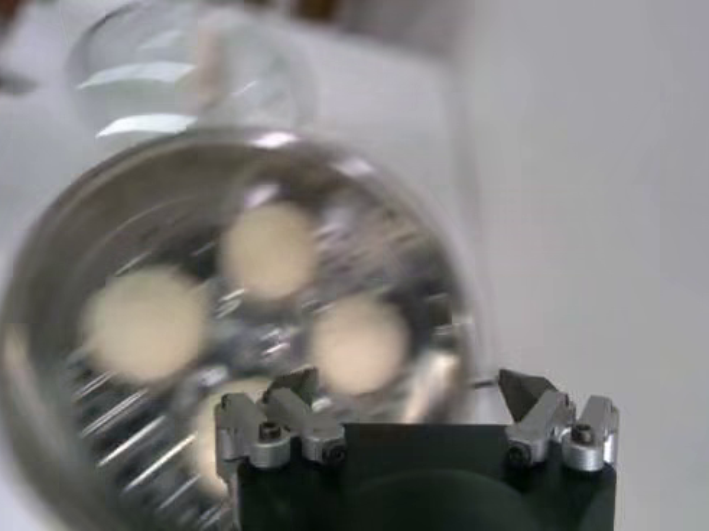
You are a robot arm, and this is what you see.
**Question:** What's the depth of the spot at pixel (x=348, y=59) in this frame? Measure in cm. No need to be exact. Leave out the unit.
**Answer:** 71

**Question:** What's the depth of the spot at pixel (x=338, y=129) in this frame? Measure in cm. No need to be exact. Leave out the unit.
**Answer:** 65

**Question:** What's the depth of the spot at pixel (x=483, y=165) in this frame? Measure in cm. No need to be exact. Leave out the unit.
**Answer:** 70

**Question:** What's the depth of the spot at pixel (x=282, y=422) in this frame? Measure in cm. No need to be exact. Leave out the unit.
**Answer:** 16

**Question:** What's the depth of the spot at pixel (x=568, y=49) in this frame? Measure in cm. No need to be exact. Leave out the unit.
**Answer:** 53

